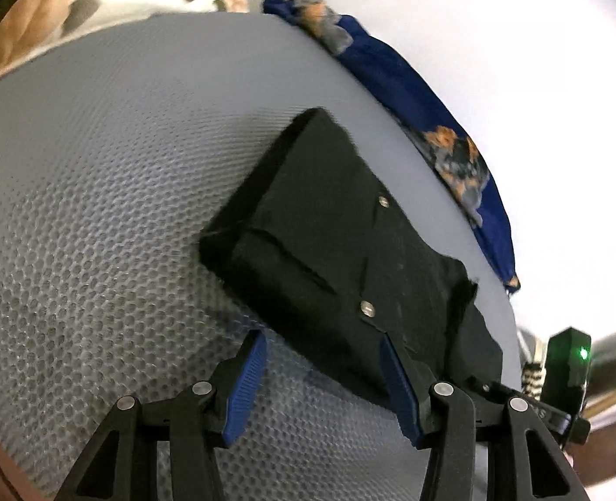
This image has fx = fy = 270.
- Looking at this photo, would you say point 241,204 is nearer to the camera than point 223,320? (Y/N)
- N
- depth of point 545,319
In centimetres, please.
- about 82cm
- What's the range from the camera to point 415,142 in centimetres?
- about 53cm
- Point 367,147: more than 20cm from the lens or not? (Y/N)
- Y
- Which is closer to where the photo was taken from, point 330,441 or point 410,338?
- point 330,441
